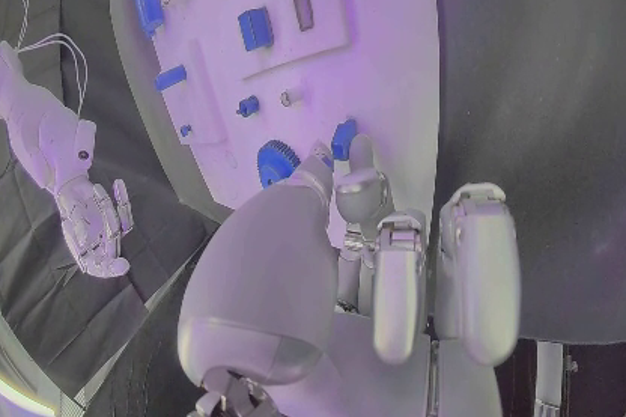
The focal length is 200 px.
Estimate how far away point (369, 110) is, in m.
0.131
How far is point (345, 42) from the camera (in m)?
0.108
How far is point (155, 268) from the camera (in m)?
0.918
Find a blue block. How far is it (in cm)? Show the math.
Location: (255, 24)
Edges: (251, 9), (260, 47)
Size in the image = sqrt((260 - 251)**2 + (47 - 9)**2) = 39 px
Real size ~ 2.3 cm
Distance = focal length * real size / size in the image = 200 * 2.3 / 39 = 11.8 cm
